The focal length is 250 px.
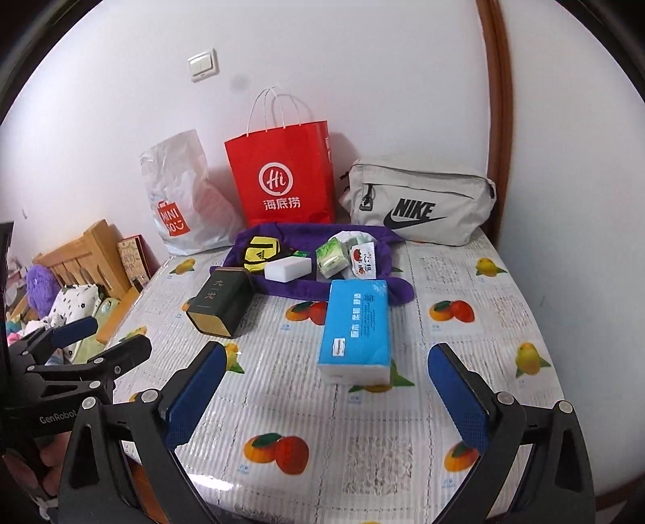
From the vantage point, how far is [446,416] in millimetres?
251

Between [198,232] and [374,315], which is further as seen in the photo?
[198,232]

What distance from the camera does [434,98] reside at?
491 mm

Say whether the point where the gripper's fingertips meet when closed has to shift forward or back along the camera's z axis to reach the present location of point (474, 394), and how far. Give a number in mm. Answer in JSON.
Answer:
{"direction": "back", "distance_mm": 59}

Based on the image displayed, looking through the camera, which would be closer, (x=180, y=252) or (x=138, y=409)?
(x=138, y=409)

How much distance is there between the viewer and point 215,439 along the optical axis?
25.4 centimetres

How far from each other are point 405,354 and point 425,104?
0.608 metres

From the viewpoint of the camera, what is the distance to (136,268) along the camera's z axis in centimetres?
82.1

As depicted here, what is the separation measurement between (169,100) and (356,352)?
2.758 ft

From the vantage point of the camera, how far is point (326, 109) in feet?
1.773

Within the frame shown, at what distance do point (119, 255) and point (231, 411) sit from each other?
3.184 ft

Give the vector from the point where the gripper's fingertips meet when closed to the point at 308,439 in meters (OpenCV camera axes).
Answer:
(-0.024, 0.166, 0.127)

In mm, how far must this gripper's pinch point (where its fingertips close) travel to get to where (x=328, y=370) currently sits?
183

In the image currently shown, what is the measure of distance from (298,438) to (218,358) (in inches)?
8.91

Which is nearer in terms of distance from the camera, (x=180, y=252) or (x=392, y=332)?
(x=392, y=332)

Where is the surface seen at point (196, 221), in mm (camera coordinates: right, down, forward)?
(-323, -129, 538)

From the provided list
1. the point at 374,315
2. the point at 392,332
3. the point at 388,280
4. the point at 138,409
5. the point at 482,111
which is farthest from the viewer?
the point at 482,111

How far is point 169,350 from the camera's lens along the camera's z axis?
380 mm

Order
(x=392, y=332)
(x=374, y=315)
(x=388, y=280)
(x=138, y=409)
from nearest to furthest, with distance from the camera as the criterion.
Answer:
(x=138, y=409), (x=374, y=315), (x=392, y=332), (x=388, y=280)

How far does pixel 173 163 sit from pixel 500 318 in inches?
29.17

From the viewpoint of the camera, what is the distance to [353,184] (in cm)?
57.1

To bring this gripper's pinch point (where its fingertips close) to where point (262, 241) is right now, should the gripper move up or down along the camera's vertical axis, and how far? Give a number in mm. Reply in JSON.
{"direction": "up", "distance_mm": 111}

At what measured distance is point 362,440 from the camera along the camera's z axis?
0.812ft

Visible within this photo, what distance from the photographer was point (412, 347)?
13.53 inches

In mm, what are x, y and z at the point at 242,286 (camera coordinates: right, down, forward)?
(-153, 22, 424)

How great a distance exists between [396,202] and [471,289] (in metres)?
0.246

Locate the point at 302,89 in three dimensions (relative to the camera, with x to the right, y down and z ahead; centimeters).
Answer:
(-6.5, -47.6, 50.8)
